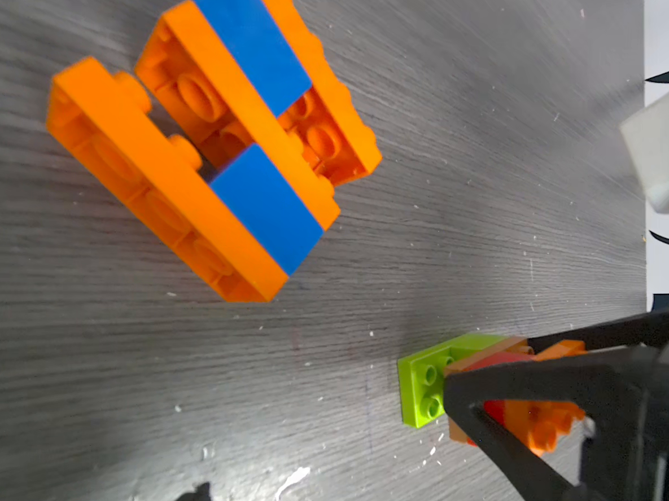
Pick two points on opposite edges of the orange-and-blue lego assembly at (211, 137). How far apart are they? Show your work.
True span ≈ 7.4 cm
Edge pixels: (136, 215), (311, 34)
Span in the image = √((311 - 136)² + (215 - 34)²) = 252 px
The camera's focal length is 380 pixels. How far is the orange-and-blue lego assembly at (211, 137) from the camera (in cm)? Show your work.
Depth = focal length · true span / span in the image = 380 · 7.4 / 252 = 11.2 cm
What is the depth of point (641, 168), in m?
0.12
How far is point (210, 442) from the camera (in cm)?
12.8
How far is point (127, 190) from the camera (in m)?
0.11
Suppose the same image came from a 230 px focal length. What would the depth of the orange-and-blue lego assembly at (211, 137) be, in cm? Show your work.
Depth = focal length · true span / span in the image = 230 · 7.4 / 252 = 6.8 cm
